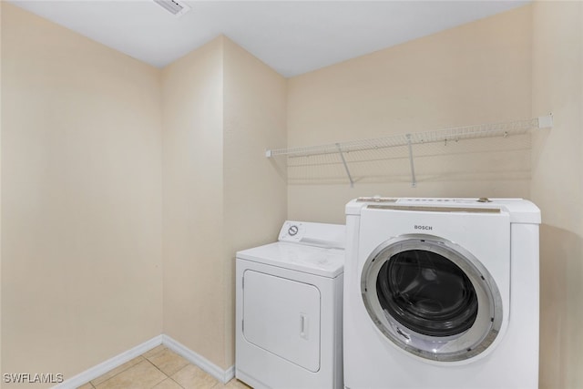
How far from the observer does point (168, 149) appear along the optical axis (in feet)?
7.05

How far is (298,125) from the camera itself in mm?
2385

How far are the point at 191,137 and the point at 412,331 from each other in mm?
1908

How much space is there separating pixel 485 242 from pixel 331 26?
1.61m

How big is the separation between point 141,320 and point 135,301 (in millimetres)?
172

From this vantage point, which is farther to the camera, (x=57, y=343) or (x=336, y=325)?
(x=57, y=343)

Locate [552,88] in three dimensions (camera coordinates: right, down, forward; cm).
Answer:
(126, -51, 120)

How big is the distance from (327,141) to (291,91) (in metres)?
0.66

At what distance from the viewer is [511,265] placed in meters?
0.93

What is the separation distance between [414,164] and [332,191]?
68 centimetres

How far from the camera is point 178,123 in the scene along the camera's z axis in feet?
6.82

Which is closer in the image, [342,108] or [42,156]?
[42,156]

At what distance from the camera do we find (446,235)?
1019 millimetres

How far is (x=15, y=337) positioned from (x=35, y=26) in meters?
1.87

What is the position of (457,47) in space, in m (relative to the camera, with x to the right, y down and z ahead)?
(1.13, -1.00, 1.69)

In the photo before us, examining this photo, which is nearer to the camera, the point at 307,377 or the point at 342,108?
the point at 307,377

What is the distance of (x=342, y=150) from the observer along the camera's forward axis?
6.95ft

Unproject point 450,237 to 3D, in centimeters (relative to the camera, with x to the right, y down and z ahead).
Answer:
(65, 17, 101)

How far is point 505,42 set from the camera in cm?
156

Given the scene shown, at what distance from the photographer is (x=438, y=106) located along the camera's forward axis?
1.76m

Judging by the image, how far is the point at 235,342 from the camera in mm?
1793
